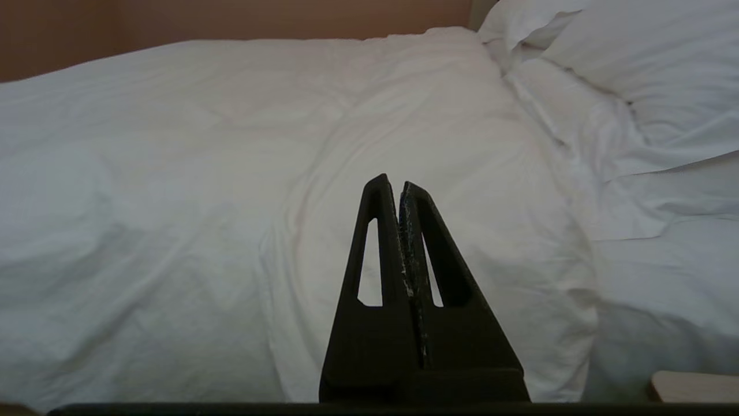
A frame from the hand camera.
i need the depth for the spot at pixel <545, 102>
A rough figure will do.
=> About 82 centimetres.
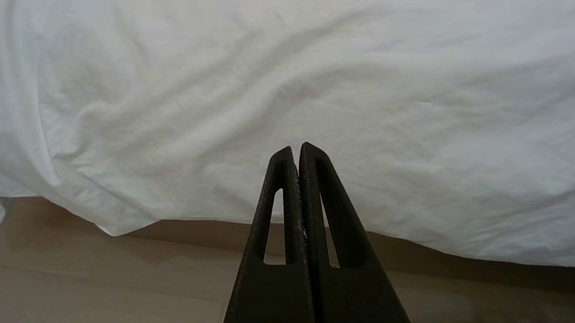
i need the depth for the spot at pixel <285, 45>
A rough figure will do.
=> About 38 centimetres.
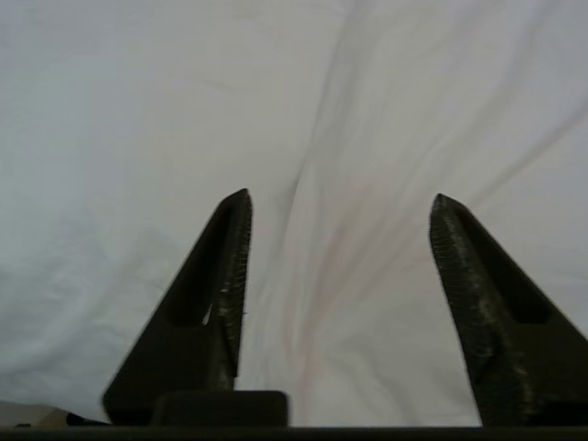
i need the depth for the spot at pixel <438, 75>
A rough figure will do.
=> About 27 centimetres.
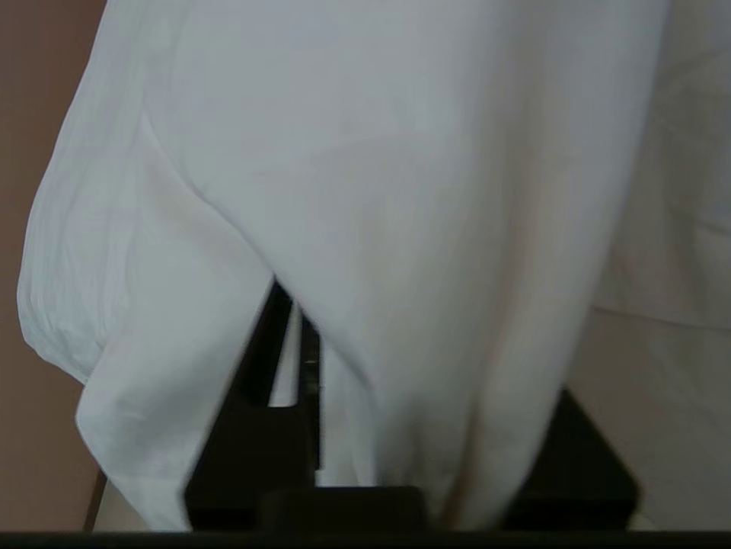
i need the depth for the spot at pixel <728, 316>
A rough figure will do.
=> About 16 centimetres.
